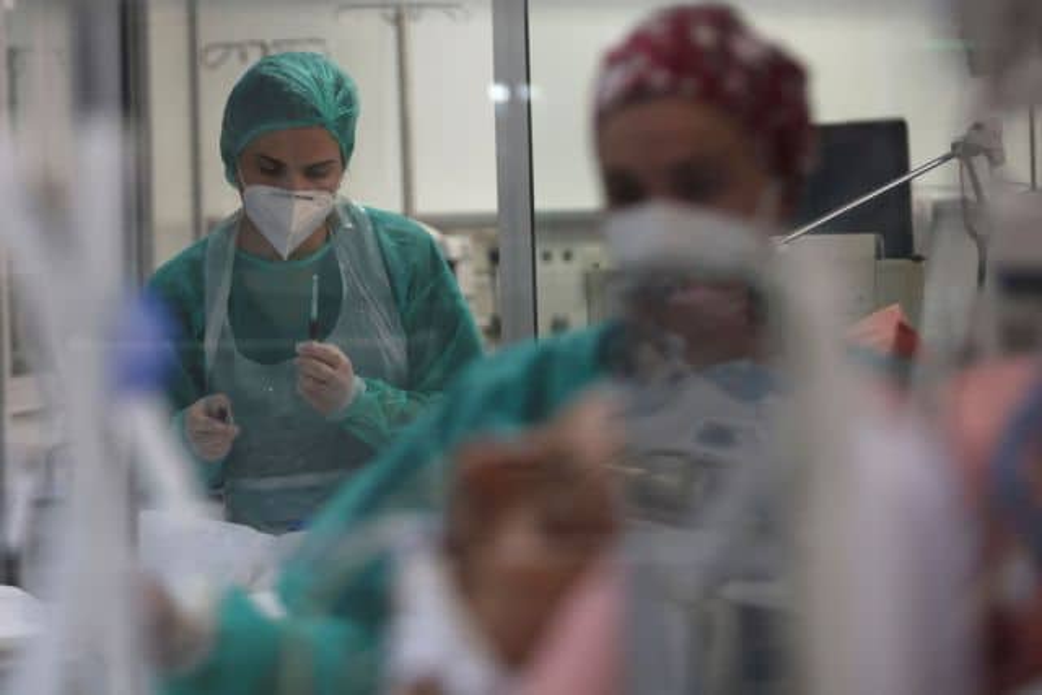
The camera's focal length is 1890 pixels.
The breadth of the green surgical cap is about 0.21 m.
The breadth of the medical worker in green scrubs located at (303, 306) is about 0.46 m.
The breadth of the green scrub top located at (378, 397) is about 0.42 m.
